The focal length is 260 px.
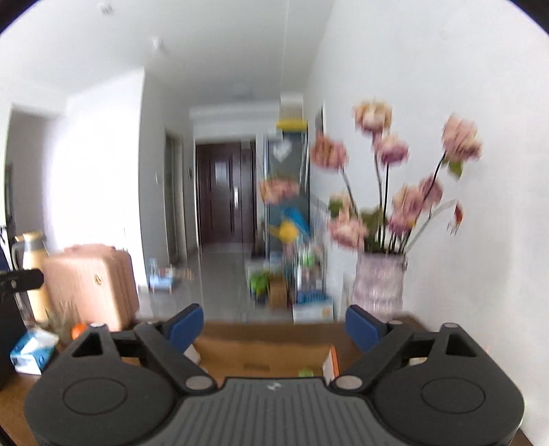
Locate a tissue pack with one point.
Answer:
[33,350]

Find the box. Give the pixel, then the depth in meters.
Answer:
(261, 357), 0.513 meters

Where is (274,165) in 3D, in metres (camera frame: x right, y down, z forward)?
(-0.018, -1.007, 2.994)

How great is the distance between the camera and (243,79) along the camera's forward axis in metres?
2.881

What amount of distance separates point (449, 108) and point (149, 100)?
3.195 m

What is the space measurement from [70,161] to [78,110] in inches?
27.66

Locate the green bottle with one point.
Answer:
[306,372]

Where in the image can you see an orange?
(78, 330)

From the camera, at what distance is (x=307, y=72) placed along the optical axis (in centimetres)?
251.9

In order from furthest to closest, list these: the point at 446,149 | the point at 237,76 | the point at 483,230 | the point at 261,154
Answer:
the point at 261,154
the point at 237,76
the point at 483,230
the point at 446,149

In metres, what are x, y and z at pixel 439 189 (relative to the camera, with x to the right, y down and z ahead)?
(0.333, -0.119, 0.433)

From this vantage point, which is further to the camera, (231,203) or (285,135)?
(231,203)

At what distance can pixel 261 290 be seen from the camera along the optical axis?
264.3 cm

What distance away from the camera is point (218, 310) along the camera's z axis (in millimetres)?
2440

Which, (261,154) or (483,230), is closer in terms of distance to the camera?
(483,230)

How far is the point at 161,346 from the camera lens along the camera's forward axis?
0.230 feet

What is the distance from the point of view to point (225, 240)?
4.939 meters

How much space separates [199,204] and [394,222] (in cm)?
472.6

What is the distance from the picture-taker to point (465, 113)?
1.353 feet

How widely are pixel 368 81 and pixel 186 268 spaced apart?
11.404 feet

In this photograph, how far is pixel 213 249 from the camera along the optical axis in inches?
191.38
